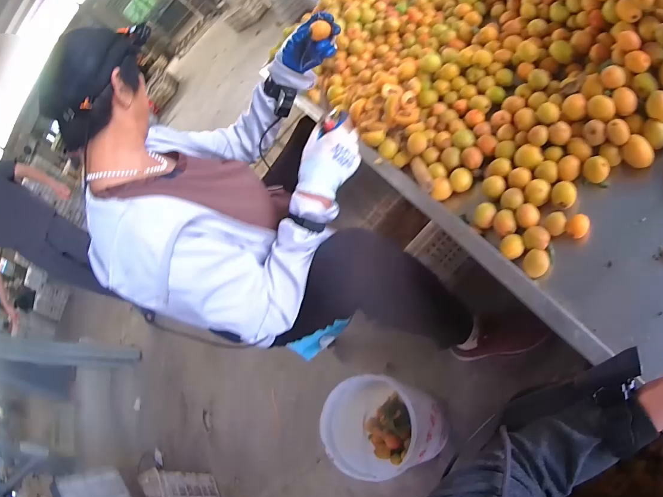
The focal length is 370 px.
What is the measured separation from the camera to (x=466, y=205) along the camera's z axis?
1.882 ft

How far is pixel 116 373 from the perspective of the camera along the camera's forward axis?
6.544 feet

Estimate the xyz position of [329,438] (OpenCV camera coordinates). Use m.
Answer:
(-0.019, 0.461, 0.805)

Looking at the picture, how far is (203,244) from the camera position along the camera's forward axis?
539 mm

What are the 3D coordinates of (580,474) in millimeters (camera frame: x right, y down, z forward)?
(224, 228, 242)

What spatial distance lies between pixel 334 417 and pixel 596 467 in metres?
0.665

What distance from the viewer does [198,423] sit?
1.501 metres

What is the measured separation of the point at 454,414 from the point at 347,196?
29.29 inches

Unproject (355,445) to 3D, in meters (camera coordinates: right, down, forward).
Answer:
(0.043, 0.502, 0.837)

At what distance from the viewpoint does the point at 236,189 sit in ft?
2.227

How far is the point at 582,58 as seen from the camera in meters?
0.475

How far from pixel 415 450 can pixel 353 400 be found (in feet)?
0.712

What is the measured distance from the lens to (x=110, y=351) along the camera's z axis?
2.025 m

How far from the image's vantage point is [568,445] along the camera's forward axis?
0.252 metres

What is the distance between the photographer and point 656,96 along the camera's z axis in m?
0.352

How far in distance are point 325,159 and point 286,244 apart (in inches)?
6.03
